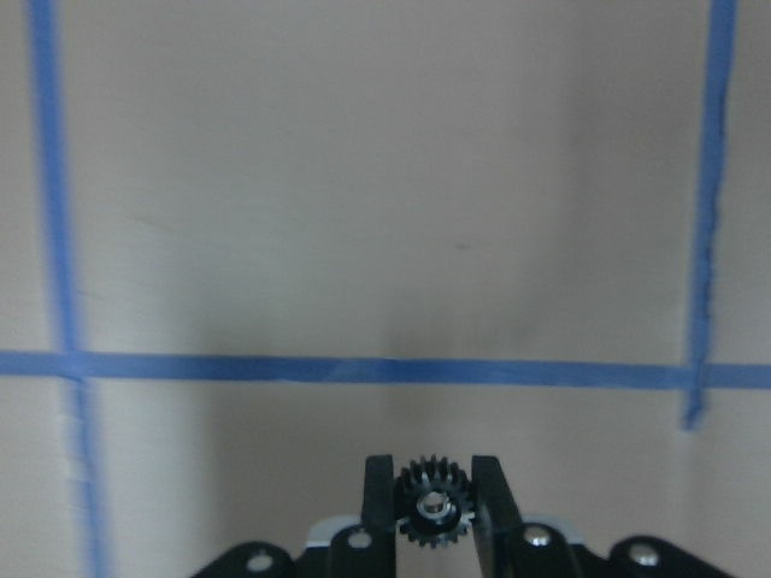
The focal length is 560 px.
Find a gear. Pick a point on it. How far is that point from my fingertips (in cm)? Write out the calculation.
Where the fingertips would meet: pixel (432, 491), depth: about 16.0 cm
Gear: pixel (435, 505), depth: about 13.9 cm
Forward = object depth - fingertip depth = 13.9 - 16.0 = -2.1 cm
Right of the fingertips: about -0.1 cm
Down from the fingertips: about -0.4 cm
Total distance = sqrt(forward^2 + right^2 + down^2) = sqrt((-2.1)^2 + (-0.1)^2 + (-0.4)^2) = 2.1 cm
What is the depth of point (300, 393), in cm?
22.0
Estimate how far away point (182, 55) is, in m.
0.202
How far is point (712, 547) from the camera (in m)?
0.230
